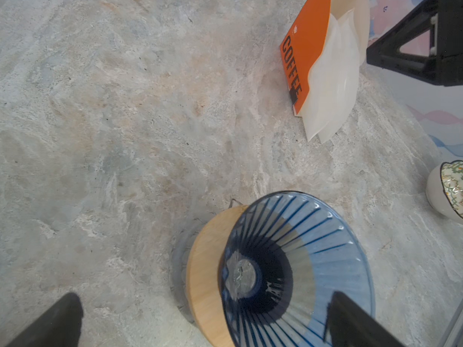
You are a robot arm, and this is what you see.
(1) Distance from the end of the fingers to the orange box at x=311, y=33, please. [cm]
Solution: 35.9 cm.
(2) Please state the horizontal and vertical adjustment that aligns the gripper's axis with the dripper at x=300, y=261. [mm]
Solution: 70 mm to the right, 57 mm down.
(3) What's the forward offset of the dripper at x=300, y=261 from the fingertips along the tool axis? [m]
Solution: 0.071 m.
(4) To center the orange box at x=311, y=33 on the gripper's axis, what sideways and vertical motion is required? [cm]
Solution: 14.9 cm to the right, 7.5 cm up.
